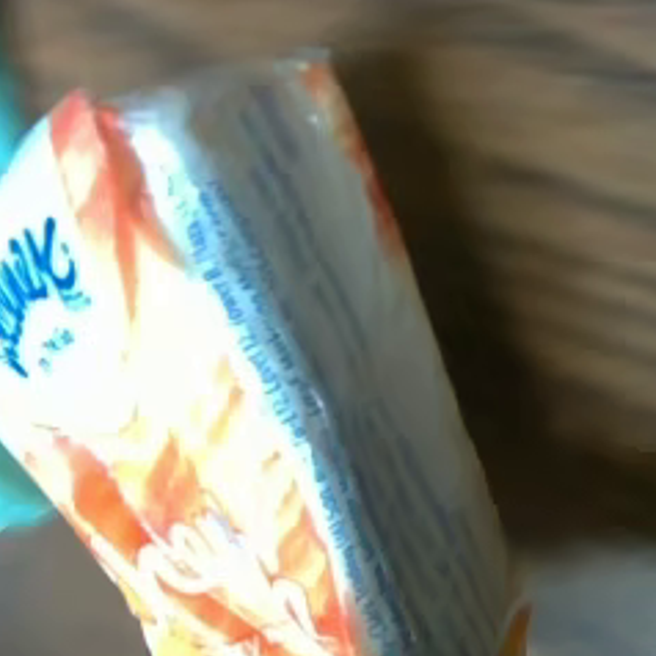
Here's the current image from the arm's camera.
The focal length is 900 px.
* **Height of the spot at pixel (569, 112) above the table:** 0 cm
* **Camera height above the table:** 8 cm
